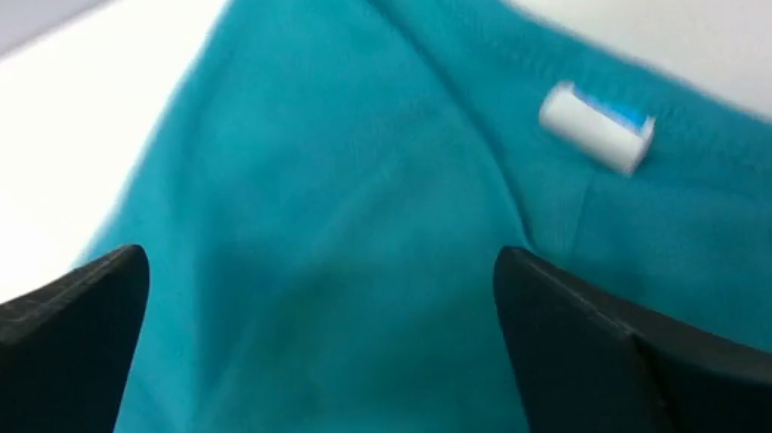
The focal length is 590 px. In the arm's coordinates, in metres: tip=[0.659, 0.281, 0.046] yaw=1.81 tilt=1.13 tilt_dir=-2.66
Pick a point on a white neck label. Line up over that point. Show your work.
White neck label: pixel (596, 127)
Going straight down, the gripper lands at: (345, 255)
Error right in the picture ≈ 0.068 m
Error up in the picture ≈ 0.031 m
Picture right, in the arm's axes = (cos(yaw), sin(yaw)) = (cos(1.81), sin(1.81)) = (-0.237, 0.972)
Picture up, in the arm's axes = (-sin(yaw), cos(yaw)) = (-0.972, -0.237)
Move = error right × picture right + error up × picture up = 0.068 × (-0.237, 0.972) + 0.031 × (-0.972, -0.237) = (-0.046, 0.059) m
New position = tip + move = (0.659, 0.281) + (-0.046, 0.059) = (0.613, 0.340) m
Length of the move = √((-0.046)² + 0.059²) = 0.075 m
Lined up before moving (within 0.02 m)? 0.075 ≥ 0.02, so no
